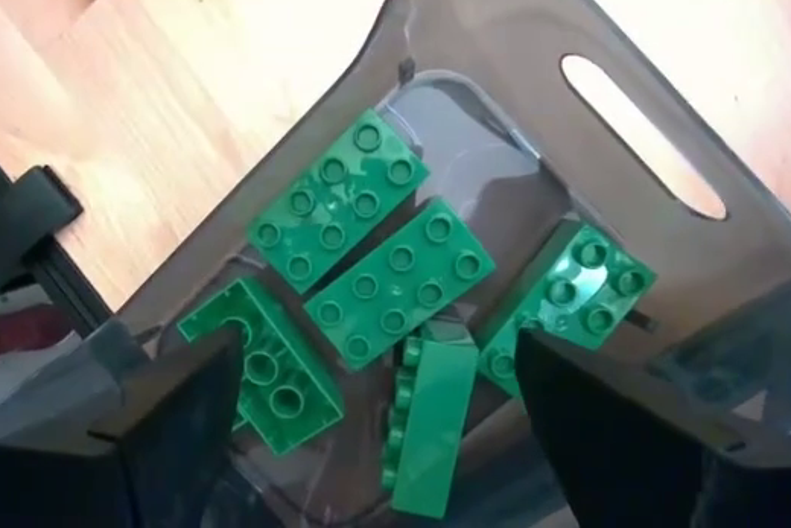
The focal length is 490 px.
The gripper is lined up with the grey bin near 641,110 once it moves one hundred millimetres right and forty-three millimetres up.
The approach depth from the fingertips to the grey bin near 641,110 is about ninety-one millimetres.
